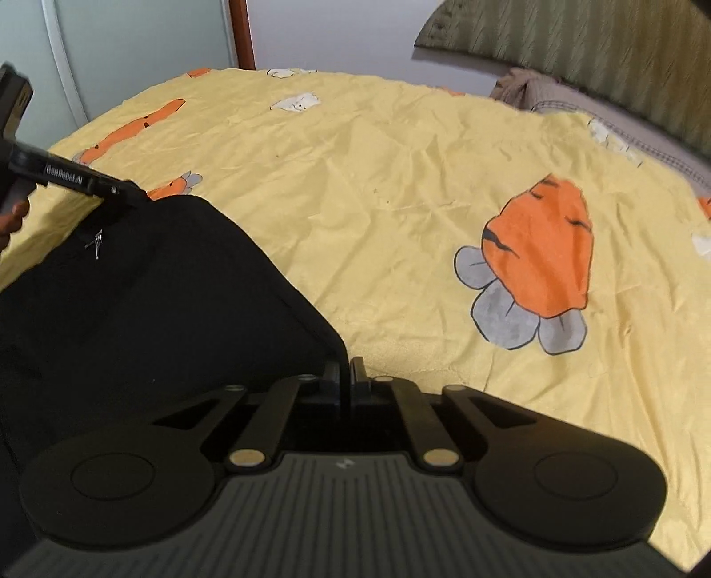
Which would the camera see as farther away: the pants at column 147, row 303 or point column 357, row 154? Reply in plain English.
I think point column 357, row 154.

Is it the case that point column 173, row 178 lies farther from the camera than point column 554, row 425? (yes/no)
Yes

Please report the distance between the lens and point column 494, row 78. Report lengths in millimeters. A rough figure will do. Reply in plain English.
Roughly 808mm.

